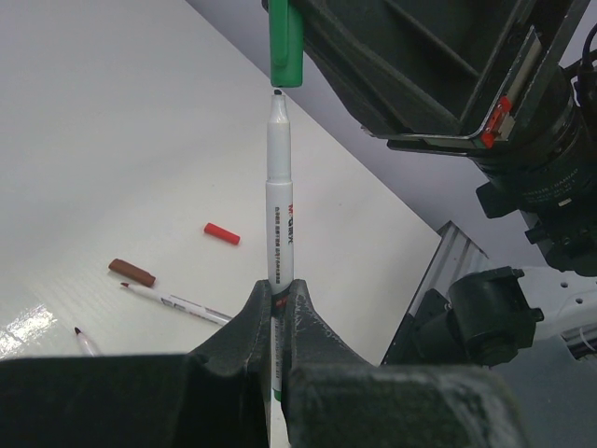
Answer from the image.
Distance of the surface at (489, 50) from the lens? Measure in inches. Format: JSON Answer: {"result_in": 5.4}
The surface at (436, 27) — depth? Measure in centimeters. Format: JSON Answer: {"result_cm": 13.4}
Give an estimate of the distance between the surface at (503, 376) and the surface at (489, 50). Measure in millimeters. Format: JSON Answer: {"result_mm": 510}
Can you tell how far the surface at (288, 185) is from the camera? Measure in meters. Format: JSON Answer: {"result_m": 0.132}
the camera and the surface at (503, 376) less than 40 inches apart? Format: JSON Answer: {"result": true}
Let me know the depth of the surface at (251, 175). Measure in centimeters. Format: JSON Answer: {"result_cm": 50.7}
